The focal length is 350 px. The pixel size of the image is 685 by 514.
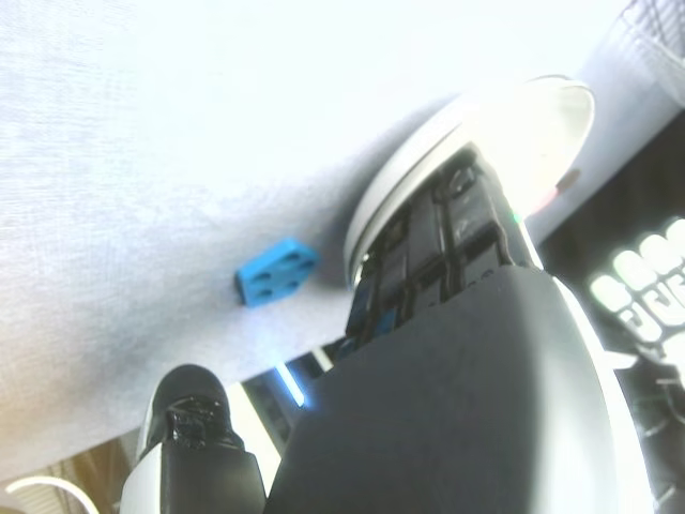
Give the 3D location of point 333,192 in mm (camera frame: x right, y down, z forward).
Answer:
(-18, -44, 189)

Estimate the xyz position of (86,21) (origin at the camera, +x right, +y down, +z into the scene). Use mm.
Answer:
(-66, -60, 81)

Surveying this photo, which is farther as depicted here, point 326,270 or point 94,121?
point 326,270

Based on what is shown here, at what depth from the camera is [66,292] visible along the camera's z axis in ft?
0.437

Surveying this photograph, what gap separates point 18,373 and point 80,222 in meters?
0.084

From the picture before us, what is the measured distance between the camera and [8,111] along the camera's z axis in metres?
0.084

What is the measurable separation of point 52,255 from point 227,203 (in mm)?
62

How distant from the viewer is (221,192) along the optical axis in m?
0.144

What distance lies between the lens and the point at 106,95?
0.312ft

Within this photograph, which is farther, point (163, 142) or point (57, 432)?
point (57, 432)

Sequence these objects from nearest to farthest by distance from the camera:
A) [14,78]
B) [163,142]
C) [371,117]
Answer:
[14,78] → [163,142] → [371,117]

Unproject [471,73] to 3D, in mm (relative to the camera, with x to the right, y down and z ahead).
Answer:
(56, -108, 189)

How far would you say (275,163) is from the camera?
15.0 centimetres

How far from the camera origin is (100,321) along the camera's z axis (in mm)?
154

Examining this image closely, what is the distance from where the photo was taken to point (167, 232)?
0.142 meters

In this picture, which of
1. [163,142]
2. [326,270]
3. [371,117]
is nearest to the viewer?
[163,142]

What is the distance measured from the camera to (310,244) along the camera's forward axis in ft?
0.696

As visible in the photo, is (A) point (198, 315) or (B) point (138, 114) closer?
(B) point (138, 114)

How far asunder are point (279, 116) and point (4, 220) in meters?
0.093

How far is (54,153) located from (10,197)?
1.9cm

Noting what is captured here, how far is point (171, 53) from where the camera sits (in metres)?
0.097

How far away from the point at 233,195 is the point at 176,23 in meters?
0.066
